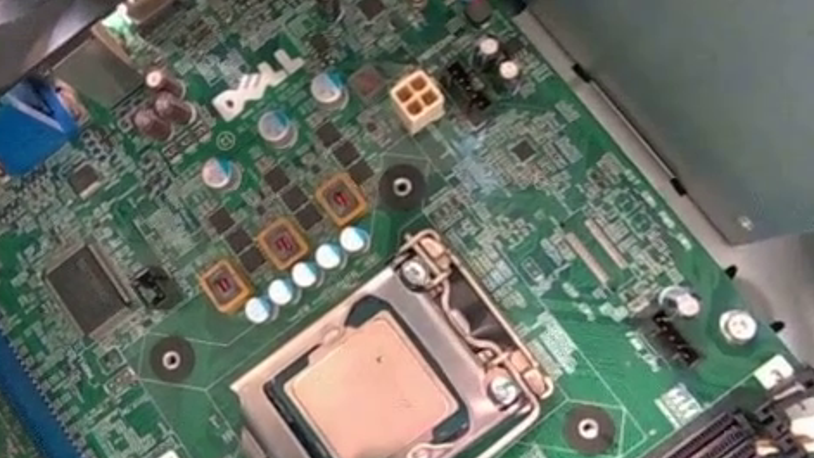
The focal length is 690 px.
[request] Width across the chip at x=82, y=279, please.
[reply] 0.7 inches
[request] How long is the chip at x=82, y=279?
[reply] 0.9 inches
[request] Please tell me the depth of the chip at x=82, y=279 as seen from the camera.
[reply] 7.3 inches
